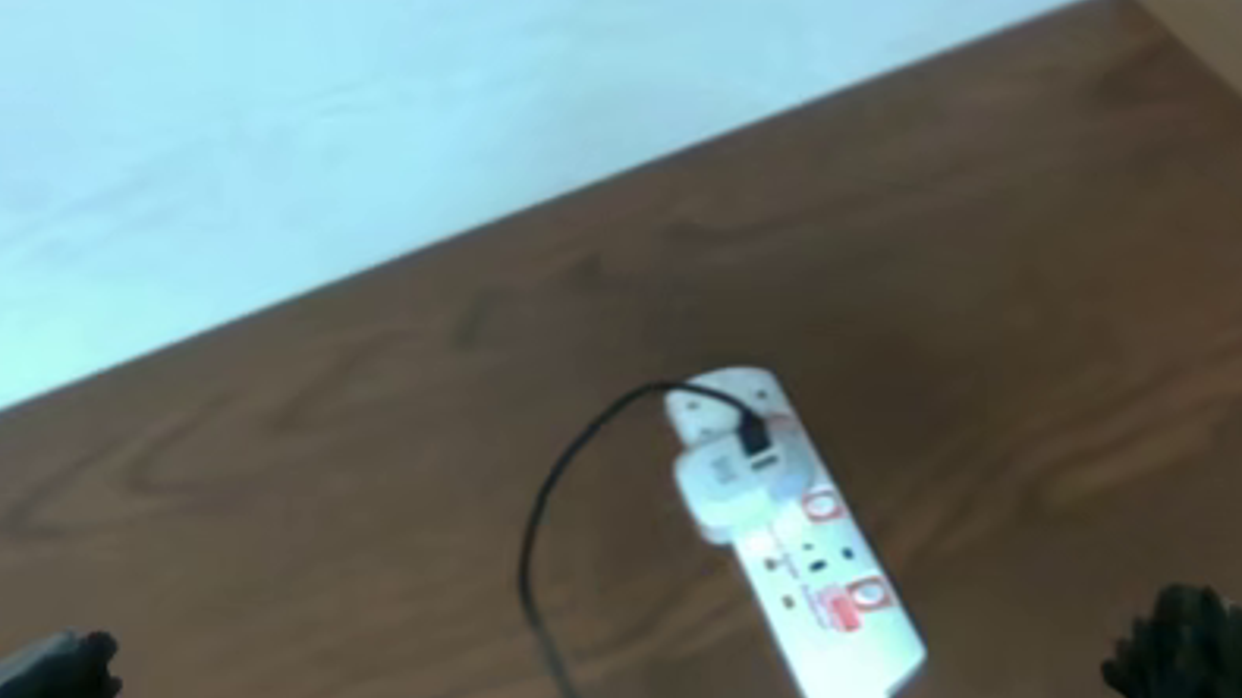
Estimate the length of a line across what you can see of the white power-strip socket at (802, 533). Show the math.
Actual size: about 6.6 cm
Edges: (744, 567), (848, 508)
Size in pixels = sqrt((848 - 744)^2 + (567 - 508)^2) = 120 px
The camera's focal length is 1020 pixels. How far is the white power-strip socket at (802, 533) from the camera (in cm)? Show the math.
Distance = focal length * actual size / size in pixels = 1020 * 6.6 / 120 = 56.1 cm
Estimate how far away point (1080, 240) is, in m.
0.657
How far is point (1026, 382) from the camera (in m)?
0.608
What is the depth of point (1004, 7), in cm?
76.9
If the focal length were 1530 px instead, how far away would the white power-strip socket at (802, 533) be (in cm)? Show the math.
Distance = focal length * actual size / size in pixels = 1530 * 6.6 / 120 = 84.2 cm
